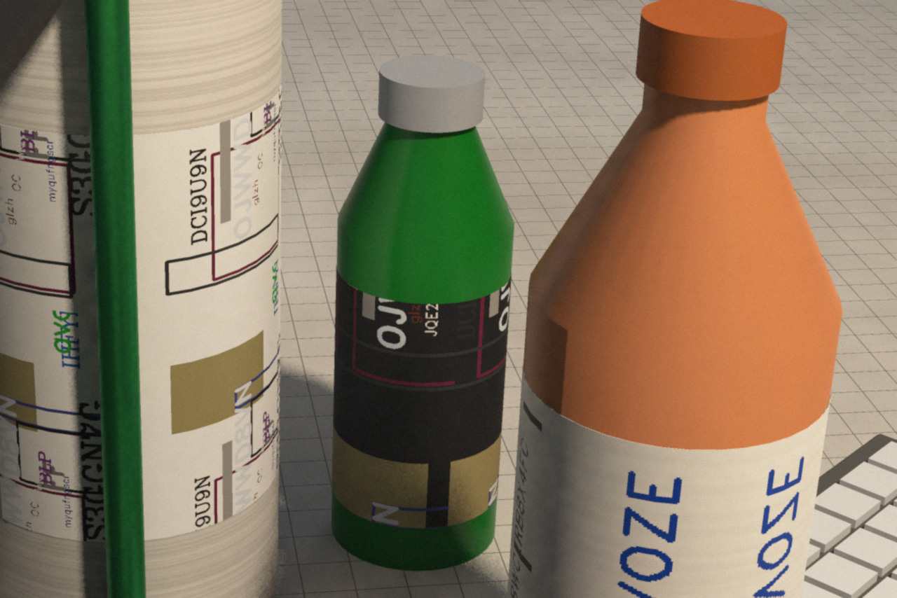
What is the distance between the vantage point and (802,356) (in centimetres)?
38.3

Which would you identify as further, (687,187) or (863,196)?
(863,196)

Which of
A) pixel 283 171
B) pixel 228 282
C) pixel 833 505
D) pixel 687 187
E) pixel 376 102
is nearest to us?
pixel 687 187

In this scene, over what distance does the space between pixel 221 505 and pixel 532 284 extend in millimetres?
142

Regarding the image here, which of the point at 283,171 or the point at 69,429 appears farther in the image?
the point at 283,171

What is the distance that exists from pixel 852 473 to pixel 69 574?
0.823 ft

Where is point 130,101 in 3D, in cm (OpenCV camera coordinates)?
(-7.5, -4.7, 43.5)

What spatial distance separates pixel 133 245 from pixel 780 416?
6.43 inches

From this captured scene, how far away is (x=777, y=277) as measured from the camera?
1.250 feet

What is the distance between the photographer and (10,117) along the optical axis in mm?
449

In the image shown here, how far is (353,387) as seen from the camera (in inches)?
21.44

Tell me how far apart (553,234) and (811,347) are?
427 millimetres

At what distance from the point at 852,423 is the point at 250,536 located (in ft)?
0.806

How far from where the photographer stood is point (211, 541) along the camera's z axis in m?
0.507

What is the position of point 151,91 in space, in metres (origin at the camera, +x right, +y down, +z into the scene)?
(-0.072, -0.050, 0.445)

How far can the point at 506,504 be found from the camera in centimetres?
59.9

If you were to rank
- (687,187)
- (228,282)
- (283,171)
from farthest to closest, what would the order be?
1. (283,171)
2. (228,282)
3. (687,187)

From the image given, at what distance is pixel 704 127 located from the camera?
1.238ft

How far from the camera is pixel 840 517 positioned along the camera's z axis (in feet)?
1.870

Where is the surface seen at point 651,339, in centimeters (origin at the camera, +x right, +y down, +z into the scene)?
(4.1, 0.8, 37.7)

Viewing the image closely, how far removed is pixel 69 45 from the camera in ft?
1.435

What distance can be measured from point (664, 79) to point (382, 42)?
2.291 ft

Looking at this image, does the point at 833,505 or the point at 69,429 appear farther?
the point at 833,505
